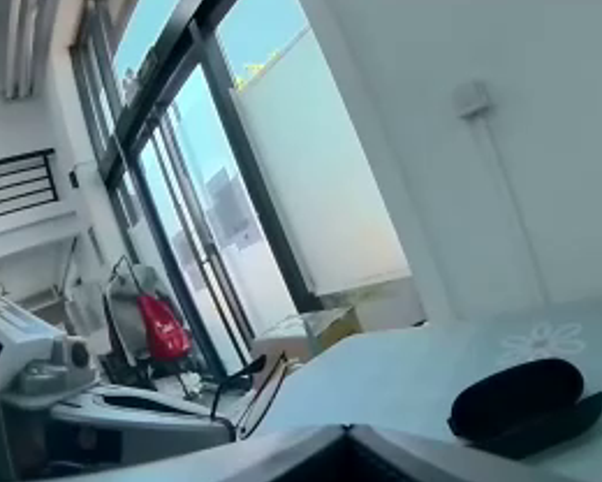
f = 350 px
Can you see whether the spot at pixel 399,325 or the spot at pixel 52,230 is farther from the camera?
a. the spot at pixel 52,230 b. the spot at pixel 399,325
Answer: a.
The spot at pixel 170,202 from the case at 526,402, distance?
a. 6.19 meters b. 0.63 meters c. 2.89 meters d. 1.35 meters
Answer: c.
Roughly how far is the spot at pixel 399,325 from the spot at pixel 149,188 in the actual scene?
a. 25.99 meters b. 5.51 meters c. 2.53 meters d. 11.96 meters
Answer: c.
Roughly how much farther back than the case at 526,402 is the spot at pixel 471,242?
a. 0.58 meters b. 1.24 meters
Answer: a.
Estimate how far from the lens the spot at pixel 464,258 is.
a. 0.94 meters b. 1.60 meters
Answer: a.
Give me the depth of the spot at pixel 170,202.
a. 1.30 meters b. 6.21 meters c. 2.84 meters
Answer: c.
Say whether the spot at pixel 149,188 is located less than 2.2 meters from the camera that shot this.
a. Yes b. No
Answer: b.
